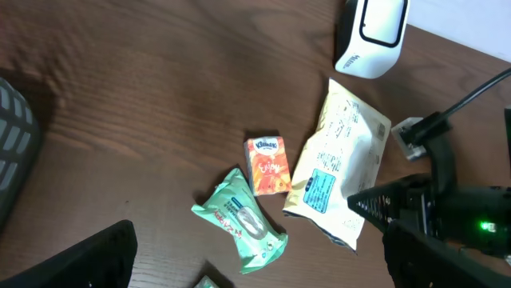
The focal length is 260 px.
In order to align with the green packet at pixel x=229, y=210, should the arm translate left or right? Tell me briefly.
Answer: Should be left.
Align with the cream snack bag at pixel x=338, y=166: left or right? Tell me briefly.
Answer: Right!
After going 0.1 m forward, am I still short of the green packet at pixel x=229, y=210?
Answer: Yes
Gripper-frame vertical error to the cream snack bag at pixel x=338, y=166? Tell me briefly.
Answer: Move the gripper 0.119 m down.
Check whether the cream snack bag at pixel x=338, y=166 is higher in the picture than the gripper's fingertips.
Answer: Yes.
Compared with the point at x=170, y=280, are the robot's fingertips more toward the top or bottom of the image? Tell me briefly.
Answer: The robot's fingertips are closer to the top edge than the point at x=170, y=280.
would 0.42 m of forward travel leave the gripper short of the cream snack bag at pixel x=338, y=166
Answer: No
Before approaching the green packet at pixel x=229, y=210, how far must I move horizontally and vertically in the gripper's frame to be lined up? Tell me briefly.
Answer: You'd move 0.033 m left and 0.134 m down.
